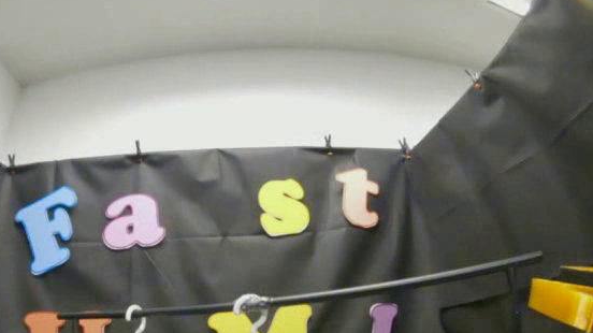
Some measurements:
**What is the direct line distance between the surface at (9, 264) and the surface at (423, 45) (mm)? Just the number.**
2580

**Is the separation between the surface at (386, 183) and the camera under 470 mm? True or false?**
false

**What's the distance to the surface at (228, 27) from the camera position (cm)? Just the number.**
184.1

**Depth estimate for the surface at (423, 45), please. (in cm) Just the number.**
206.1

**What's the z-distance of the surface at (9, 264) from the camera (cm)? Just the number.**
72.7

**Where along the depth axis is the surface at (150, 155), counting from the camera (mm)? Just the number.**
1085

